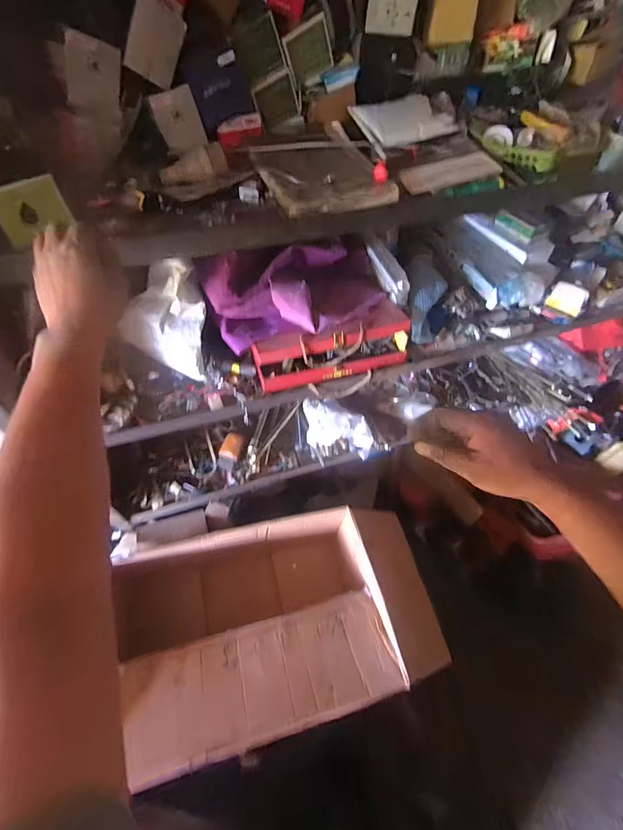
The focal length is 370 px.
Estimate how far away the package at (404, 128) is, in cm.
68.7
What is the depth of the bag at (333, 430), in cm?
119.2
